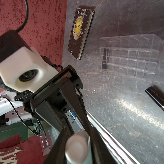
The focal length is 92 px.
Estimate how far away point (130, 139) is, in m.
0.295
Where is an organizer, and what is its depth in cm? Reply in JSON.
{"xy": [133, 57], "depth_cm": 27.8}
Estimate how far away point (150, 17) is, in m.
0.238
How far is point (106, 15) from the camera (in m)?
0.353
